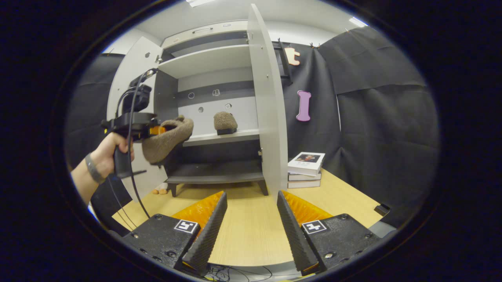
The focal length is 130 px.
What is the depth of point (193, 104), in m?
0.693
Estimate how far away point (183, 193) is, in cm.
53.8
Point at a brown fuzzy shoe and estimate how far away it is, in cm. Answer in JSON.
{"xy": [225, 123], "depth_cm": 40.4}
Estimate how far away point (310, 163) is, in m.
0.653
